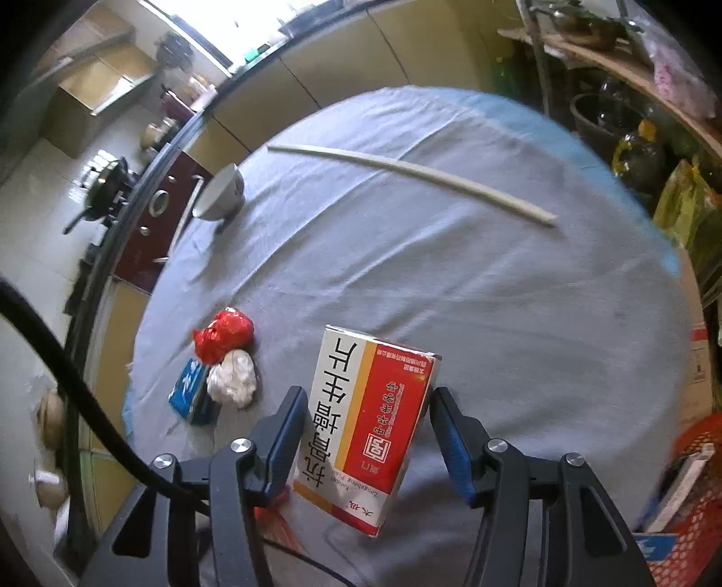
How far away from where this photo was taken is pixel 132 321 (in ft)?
1.657

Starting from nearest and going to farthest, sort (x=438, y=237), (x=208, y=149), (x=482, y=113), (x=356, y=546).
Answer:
1. (x=356, y=546)
2. (x=438, y=237)
3. (x=482, y=113)
4. (x=208, y=149)

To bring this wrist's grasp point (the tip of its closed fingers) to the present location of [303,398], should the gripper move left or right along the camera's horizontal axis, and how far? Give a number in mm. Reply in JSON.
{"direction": "left", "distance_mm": 28}

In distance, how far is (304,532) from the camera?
174mm

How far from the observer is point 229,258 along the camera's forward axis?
368mm

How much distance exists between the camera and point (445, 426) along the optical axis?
94 mm

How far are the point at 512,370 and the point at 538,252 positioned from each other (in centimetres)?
8.8

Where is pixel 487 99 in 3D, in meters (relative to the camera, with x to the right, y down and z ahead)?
(0.157, -0.282, 0.248)

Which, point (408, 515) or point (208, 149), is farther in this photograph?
point (208, 149)

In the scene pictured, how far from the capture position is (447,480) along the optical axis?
0.479 feet

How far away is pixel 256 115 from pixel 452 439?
1430mm

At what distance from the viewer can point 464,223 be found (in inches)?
8.05

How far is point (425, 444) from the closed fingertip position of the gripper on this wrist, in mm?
67

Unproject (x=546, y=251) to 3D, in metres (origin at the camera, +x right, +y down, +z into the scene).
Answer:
(0.130, -0.048, 0.164)

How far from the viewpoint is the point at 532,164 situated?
183 mm

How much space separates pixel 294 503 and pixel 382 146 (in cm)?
38.6

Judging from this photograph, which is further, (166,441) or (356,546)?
(166,441)

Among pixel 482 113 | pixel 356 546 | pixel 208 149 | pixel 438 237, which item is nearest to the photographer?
pixel 356 546

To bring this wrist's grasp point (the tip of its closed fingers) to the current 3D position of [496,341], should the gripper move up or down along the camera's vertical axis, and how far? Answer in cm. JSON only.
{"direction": "up", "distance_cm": 2.2}

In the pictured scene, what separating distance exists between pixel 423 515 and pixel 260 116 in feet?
4.783

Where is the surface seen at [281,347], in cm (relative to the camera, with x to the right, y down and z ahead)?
(-7.9, 2.8, 25.2)

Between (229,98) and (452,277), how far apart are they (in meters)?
1.362

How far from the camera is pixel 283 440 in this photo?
0.288ft

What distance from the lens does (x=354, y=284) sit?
0.235 meters

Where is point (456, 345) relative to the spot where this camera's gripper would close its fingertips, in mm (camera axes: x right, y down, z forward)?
(59, -18, 47)

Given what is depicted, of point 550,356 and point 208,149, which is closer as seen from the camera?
point 550,356

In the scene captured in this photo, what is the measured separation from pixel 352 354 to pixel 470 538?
143 millimetres
